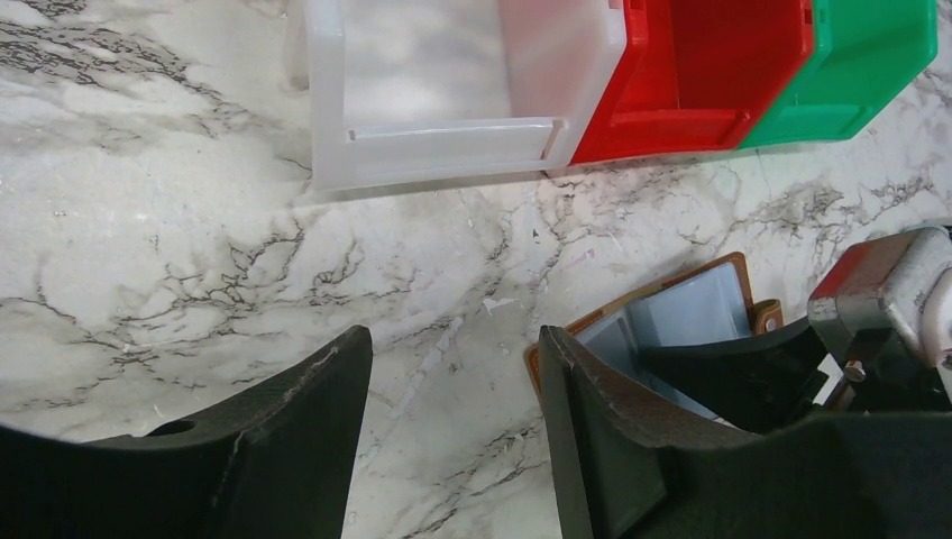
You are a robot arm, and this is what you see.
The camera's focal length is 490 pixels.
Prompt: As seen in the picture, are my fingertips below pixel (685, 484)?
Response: no

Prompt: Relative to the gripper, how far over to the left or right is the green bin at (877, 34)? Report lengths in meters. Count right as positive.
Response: 0.257

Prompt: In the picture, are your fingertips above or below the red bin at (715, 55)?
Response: below

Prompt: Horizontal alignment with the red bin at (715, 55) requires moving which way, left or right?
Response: right

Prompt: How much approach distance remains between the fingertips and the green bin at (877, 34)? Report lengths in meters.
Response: 0.225

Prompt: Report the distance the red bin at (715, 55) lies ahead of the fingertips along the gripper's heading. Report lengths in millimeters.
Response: 192

